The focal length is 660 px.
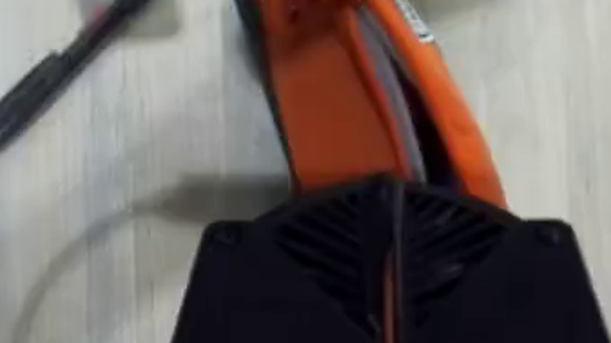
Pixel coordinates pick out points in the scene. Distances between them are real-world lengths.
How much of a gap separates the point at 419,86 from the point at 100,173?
18.0 cm

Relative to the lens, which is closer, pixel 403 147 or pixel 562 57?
pixel 403 147

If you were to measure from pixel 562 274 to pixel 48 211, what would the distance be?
271mm

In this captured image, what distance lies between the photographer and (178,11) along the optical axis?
13.46 inches

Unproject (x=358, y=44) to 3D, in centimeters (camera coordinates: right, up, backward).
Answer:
(2.0, 4.9, -25.1)

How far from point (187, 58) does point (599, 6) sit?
0.737 feet

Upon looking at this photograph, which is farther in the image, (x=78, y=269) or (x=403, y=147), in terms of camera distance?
(x=78, y=269)

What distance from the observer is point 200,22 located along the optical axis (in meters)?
0.342

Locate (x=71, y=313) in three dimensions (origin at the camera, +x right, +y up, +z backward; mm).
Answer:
(-112, -68, -343)

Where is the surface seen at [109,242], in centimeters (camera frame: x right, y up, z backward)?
(-9.5, -3.4, -34.3)

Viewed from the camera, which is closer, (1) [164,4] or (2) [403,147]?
(2) [403,147]

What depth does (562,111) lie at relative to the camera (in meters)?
0.349

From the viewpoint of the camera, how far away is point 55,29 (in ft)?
1.116

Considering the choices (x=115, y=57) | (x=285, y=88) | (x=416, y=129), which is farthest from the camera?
(x=115, y=57)

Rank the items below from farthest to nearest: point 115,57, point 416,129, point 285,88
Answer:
point 115,57, point 285,88, point 416,129

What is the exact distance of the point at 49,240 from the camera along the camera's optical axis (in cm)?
34.2

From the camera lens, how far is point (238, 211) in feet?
1.132

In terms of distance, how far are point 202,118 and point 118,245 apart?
0.074 m

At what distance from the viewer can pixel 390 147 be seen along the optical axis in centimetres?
24.9

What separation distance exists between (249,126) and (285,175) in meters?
0.031

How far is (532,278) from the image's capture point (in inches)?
5.51

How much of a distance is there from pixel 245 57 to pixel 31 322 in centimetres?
16.5

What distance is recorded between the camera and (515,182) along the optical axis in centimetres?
34.9
